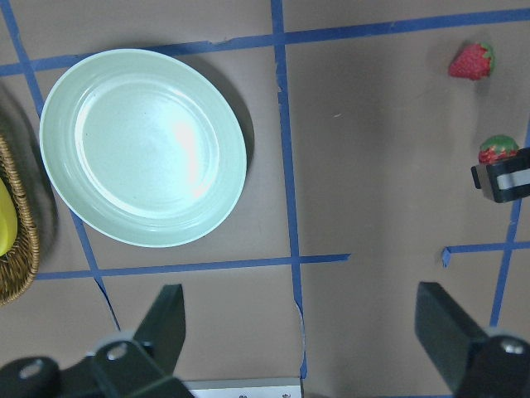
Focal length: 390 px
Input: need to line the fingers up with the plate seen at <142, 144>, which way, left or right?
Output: Left
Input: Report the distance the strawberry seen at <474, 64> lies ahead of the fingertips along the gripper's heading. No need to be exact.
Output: 19 cm
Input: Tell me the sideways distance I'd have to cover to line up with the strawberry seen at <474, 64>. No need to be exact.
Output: 15 cm right
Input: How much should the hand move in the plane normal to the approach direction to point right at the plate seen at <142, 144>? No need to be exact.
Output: 14 cm left, 4 cm up
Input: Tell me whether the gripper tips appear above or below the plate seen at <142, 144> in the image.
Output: Below
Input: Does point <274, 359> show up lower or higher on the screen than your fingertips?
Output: Lower
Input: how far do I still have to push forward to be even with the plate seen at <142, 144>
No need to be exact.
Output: 23 cm
